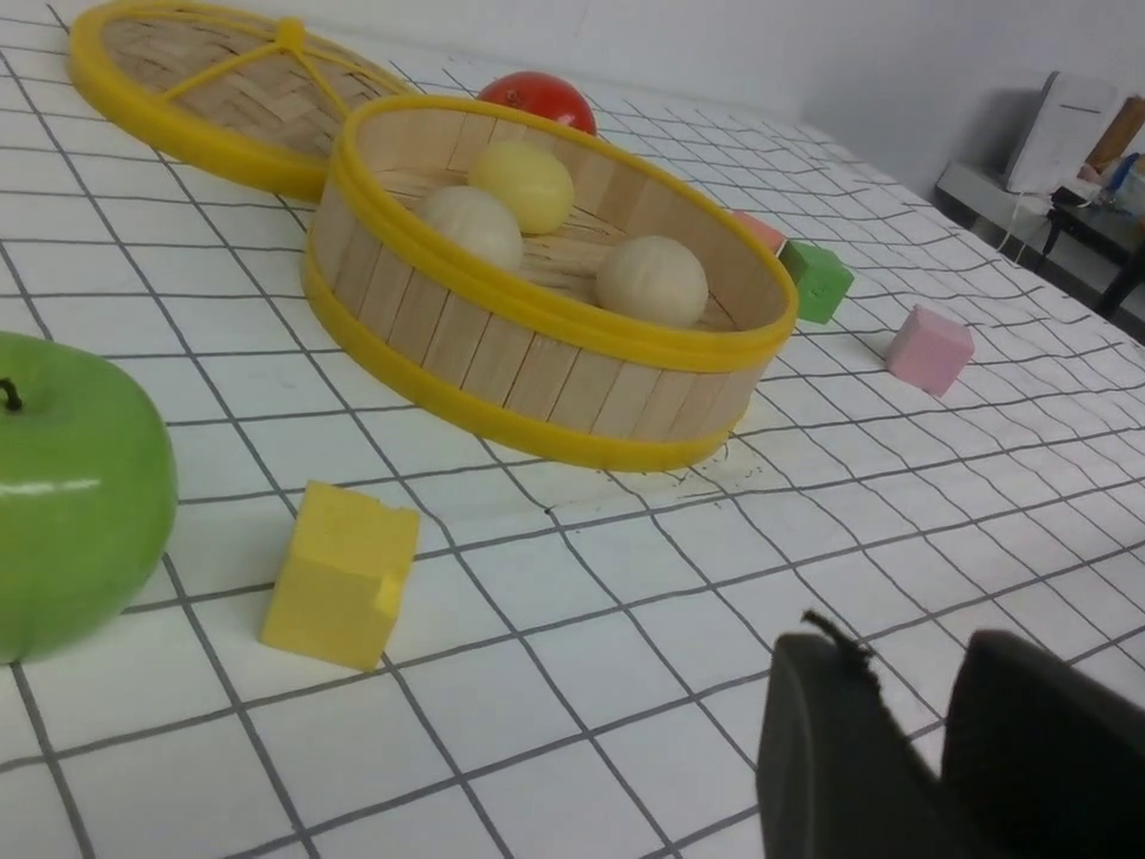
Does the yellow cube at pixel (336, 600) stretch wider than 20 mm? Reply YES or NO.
YES
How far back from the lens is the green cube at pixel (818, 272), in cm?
63.1 cm
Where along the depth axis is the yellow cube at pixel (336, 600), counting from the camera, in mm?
295 mm
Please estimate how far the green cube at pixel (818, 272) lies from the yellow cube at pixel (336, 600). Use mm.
435 mm
